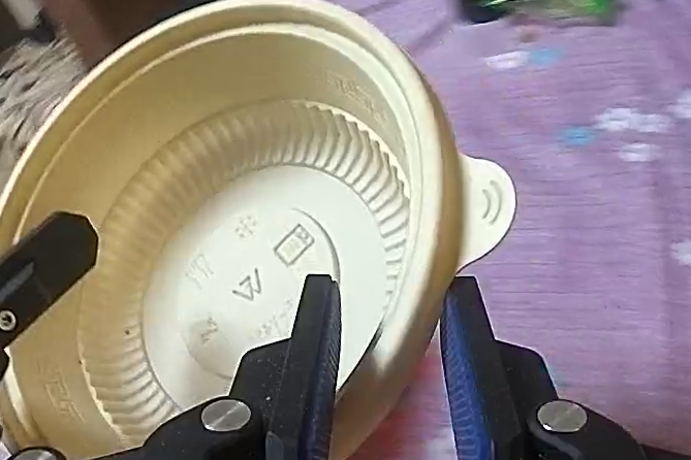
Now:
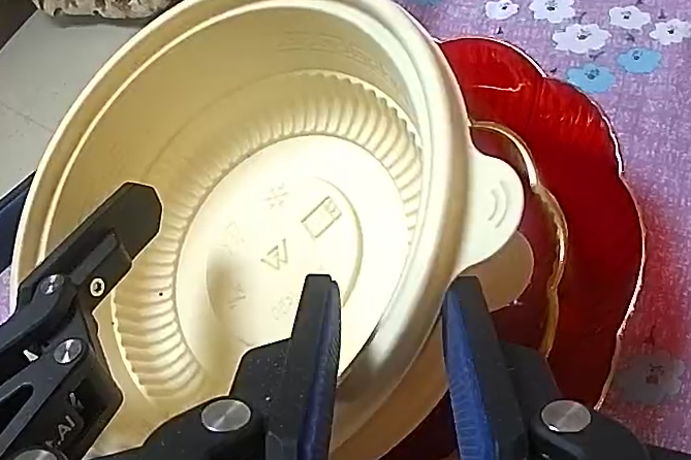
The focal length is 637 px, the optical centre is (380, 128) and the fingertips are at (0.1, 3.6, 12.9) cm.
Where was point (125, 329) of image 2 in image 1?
[94, 371]
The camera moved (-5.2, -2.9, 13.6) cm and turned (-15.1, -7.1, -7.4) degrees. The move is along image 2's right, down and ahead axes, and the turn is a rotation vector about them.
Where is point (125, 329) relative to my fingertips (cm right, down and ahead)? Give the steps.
Same point in image 1: (94, 371)
Lens distortion: too large to triangulate
Estimated depth ≈ 18.7 cm
Right of the camera ≈ -8.3 cm
Down from the camera ≈ 6.5 cm
From the fingertips = (right, down, depth) - fingertips = (-8.3, 6.5, 18.7) - (0.1, 3.6, 12.9) = (-8.4, 2.9, 5.8) cm
Between the fingers? no
